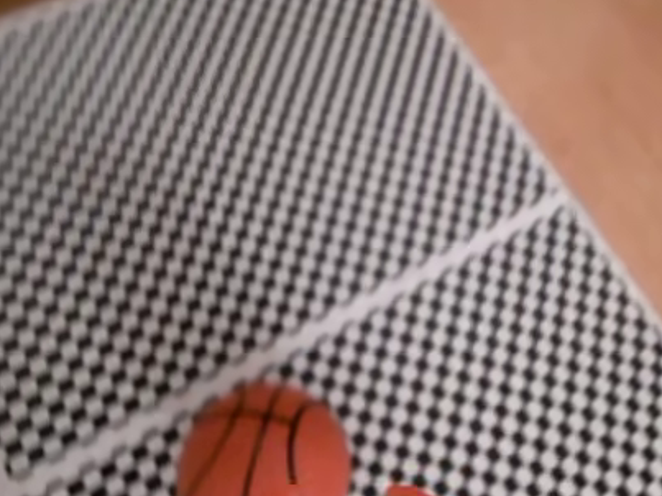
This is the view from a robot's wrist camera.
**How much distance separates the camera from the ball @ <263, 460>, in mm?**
Estimated at 181mm.

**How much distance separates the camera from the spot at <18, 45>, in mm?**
Estimated at 260mm.

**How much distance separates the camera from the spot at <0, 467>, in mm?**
Estimated at 225mm.

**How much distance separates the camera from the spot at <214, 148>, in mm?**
Estimated at 256mm.

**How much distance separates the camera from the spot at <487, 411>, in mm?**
Estimated at 239mm.

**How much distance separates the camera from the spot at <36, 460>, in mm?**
Estimated at 227mm.

